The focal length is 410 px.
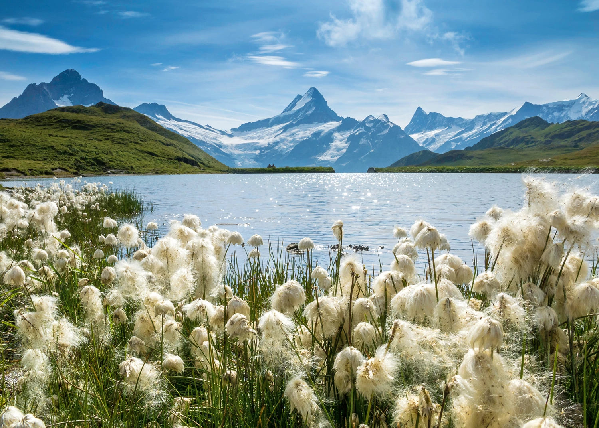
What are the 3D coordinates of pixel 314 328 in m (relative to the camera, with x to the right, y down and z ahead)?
(0.11, 0.79, 2.82)

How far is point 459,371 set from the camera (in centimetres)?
182

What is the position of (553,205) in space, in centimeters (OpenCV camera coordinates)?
(171, -6, 274)

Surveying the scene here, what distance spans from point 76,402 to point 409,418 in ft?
7.95

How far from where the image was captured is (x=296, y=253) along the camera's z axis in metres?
14.7

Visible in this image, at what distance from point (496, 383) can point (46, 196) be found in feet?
55.7

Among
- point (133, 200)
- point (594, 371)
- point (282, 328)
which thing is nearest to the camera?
point (282, 328)

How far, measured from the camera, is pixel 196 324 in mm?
4828

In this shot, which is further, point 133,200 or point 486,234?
point 133,200

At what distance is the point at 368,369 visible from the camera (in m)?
1.95

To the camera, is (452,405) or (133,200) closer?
(452,405)

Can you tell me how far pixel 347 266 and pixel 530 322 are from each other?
1299mm

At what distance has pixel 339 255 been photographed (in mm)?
3785

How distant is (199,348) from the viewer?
3.34 metres

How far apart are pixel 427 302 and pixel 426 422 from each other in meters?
0.64

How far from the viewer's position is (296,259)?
45.5 ft

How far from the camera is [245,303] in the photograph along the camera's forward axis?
9.80 ft

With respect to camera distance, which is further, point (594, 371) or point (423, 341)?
point (594, 371)

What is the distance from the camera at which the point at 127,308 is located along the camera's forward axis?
4793 millimetres

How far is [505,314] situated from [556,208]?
1090 millimetres

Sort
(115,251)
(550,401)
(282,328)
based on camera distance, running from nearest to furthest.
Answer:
(550,401), (282,328), (115,251)

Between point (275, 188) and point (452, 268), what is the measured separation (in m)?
66.1

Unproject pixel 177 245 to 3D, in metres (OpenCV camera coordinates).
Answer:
(-1.21, 0.31, 4.05)
